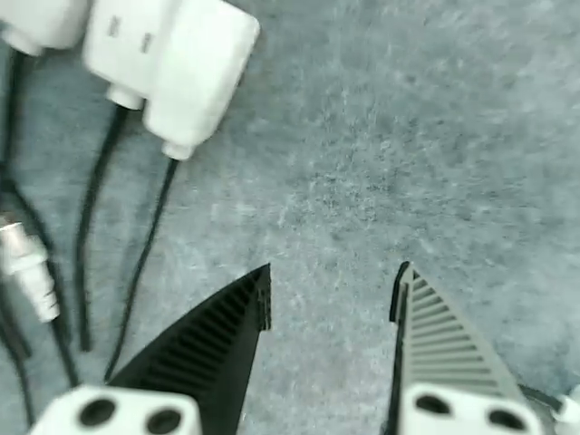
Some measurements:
### Which is closer to the camera if you compare the spot at pixel (448,321) and the small white connector at (23,263)?
a. the spot at pixel (448,321) b. the small white connector at (23,263)
a

### What's nearer the camera in this picture, the spot at pixel (302,249) or the spot at pixel (461,58)?
a. the spot at pixel (461,58) b. the spot at pixel (302,249)
a

### Which is closer: the spot at pixel (498,384), the spot at pixel (119,258)?
a. the spot at pixel (119,258) b. the spot at pixel (498,384)
b

### At what distance from the camera does the spot at pixel (314,68) appear?
a. 8.8 cm b. 2.9 cm c. 15.3 cm d. 5.0 cm
c

### Is the spot at pixel (159,218) more distant from the camera than 8 cm?
a. No b. Yes
b

